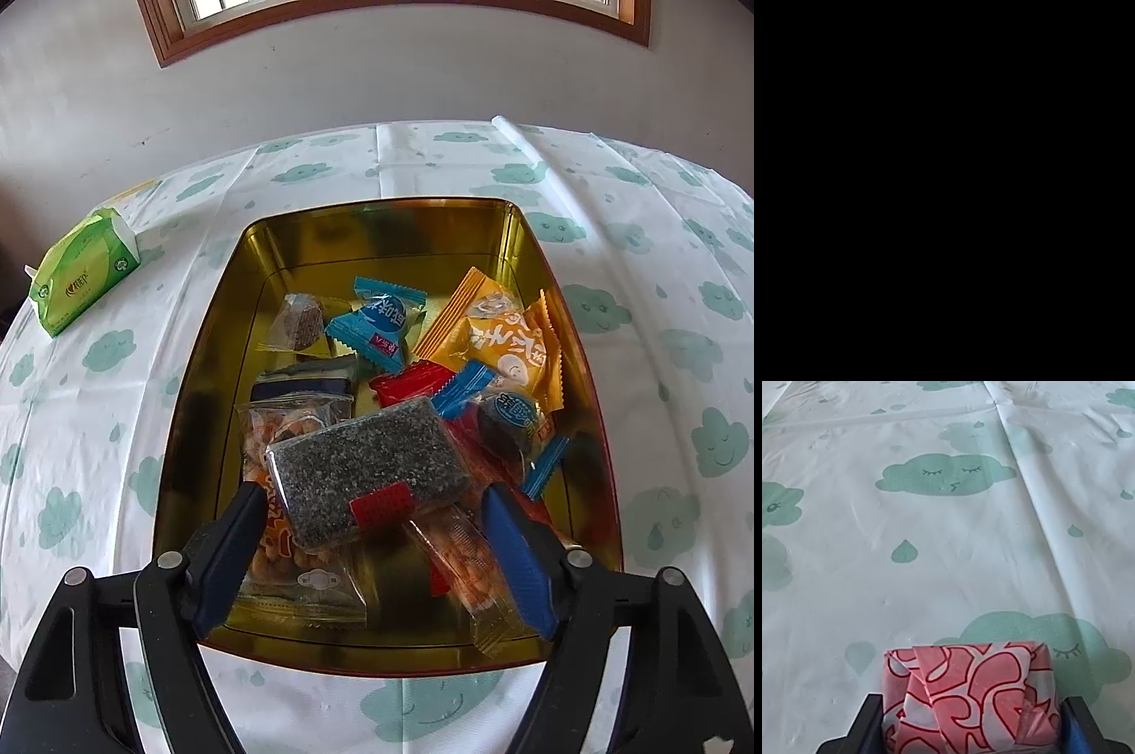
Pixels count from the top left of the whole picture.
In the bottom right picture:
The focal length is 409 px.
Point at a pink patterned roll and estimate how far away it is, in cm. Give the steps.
Position in the image: (970, 704)
Edge pixels: (884, 707), (1058, 698)
Size in the image = sqrt((1058 - 884)^2 + (707 - 698)^2) = 174 px
Actual size ≈ 4.7 cm
Distance from the camera = focal length * actual size / size in the image = 409 * 4.7 / 174 = 11.0 cm
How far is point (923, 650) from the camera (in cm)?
11.5
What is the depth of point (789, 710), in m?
0.126
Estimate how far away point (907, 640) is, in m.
0.146
